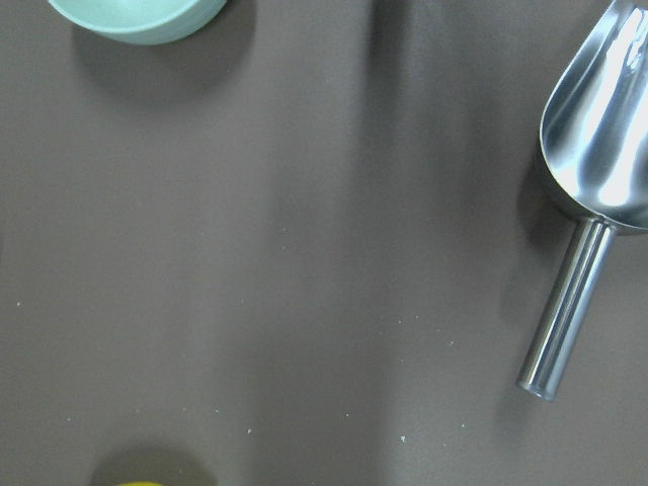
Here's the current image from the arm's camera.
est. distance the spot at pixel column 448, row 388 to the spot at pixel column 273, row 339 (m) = 0.112
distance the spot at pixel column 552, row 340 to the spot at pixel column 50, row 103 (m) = 0.357
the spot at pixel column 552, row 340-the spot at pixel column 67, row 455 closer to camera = spot at pixel column 552, row 340
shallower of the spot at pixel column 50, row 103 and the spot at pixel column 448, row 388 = spot at pixel column 448, row 388
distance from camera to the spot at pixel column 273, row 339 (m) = 0.301
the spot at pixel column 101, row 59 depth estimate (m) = 0.331
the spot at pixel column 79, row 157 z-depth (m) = 0.328
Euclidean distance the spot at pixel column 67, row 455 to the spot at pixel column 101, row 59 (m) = 0.275
